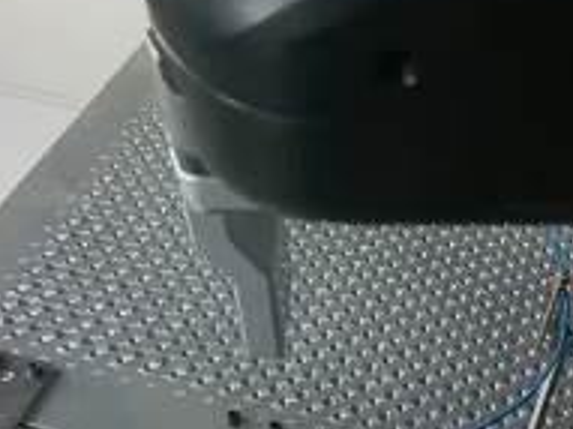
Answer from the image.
distance from the thin post located at (547, 391) to the spot at pixel (112, 4) is roughly one hundred forty-six centimetres
The camera's distance to the thin post located at (547, 391) comes out to sixty-one centimetres.
The distance between the lens and the spot at pixel (436, 259) is seventy-four centimetres.
Of the spot at pixel (112, 4) and the spot at pixel (88, 424), the more remote from the camera is the spot at pixel (112, 4).
A string stretched from the spot at pixel (523, 409) to the spot at pixel (514, 355) would measure five centimetres.
